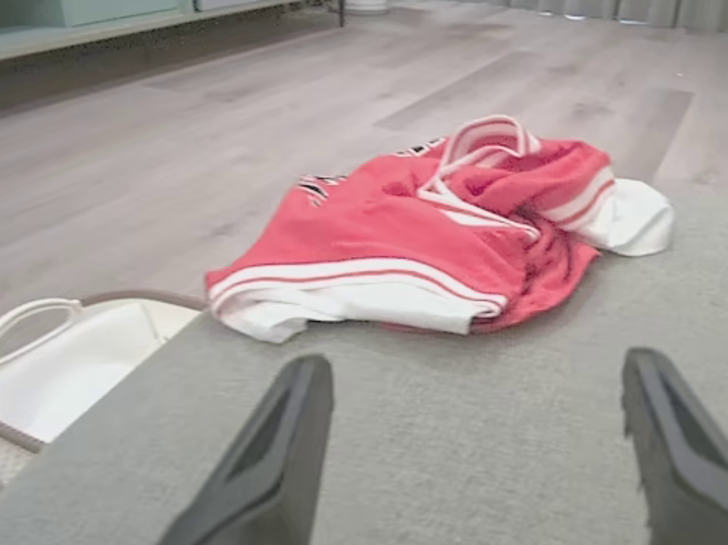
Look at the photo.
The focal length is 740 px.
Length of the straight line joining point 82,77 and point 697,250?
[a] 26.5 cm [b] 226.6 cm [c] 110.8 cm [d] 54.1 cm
b
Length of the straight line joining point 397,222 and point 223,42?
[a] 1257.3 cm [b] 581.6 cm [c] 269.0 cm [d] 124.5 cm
c
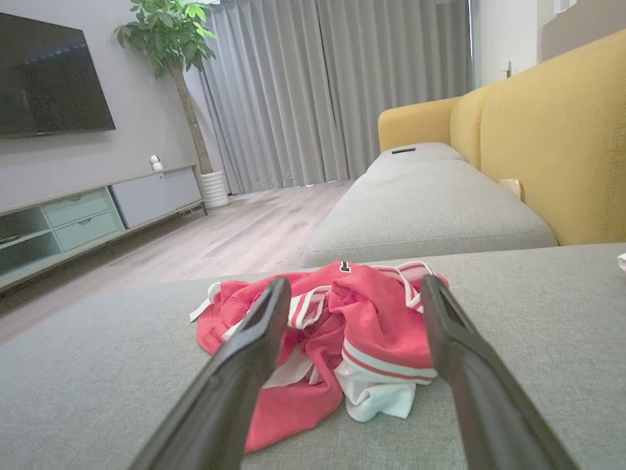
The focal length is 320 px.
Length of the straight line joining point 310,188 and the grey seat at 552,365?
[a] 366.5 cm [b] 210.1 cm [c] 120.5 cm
a
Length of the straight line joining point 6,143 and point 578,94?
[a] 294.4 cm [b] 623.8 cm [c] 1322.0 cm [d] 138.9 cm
a
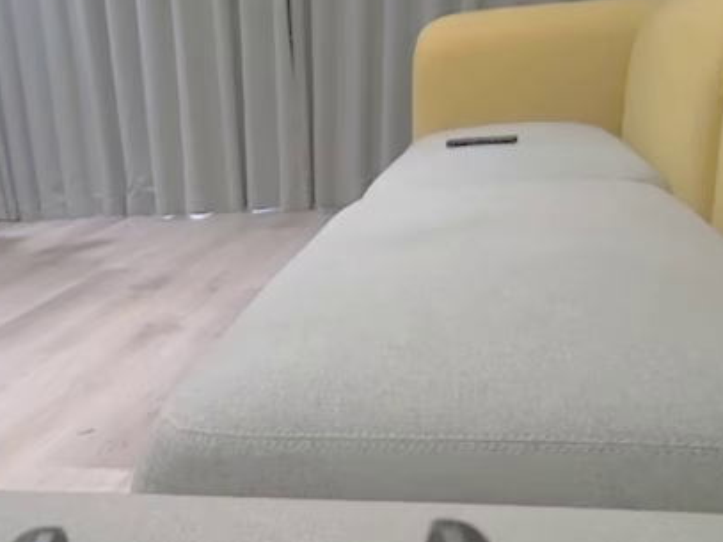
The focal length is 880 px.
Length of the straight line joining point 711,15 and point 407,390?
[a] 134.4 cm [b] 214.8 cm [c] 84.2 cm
a
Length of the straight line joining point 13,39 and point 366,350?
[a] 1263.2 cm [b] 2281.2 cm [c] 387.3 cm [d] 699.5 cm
c
